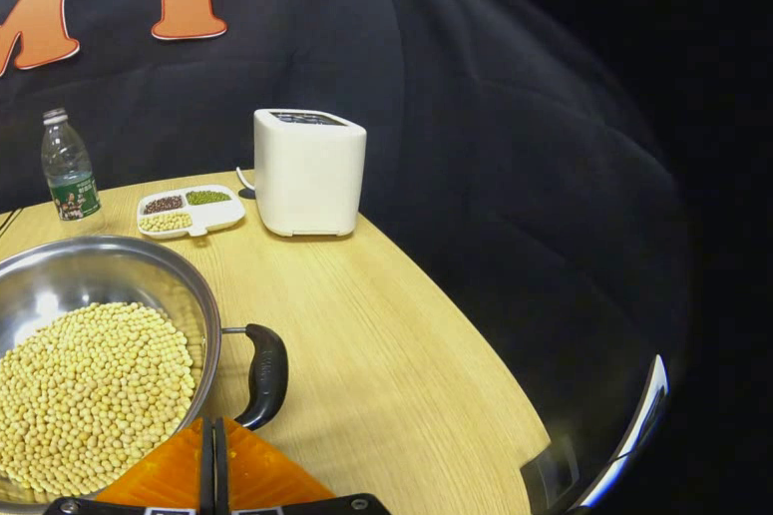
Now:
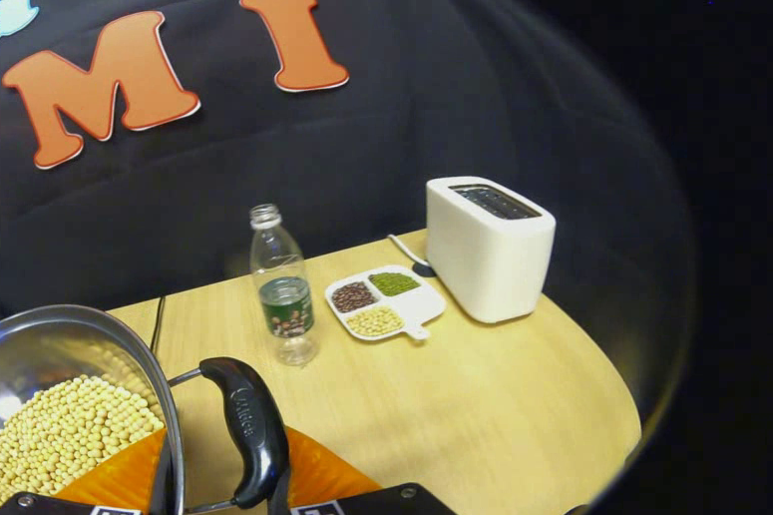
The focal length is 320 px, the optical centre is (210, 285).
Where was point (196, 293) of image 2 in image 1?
[46, 207]
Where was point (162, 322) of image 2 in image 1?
[8, 229]
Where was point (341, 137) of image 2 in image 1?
[205, 77]
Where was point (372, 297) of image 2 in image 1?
[179, 206]
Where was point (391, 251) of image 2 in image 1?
[229, 178]
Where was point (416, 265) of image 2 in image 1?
[244, 189]
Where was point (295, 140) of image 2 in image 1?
[158, 78]
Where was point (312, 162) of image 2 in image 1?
[171, 98]
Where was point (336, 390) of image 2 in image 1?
hidden
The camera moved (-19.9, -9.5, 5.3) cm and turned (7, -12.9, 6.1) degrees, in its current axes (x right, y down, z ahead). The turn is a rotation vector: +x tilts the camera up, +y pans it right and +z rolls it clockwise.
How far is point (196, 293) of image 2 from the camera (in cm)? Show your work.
In image 1: (46, 207)
Lens distortion: too large to triangulate
Depth ≈ 62.6 cm
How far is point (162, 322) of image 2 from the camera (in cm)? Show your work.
In image 1: (8, 229)
Lens distortion: too large to triangulate
Depth ≈ 57.4 cm
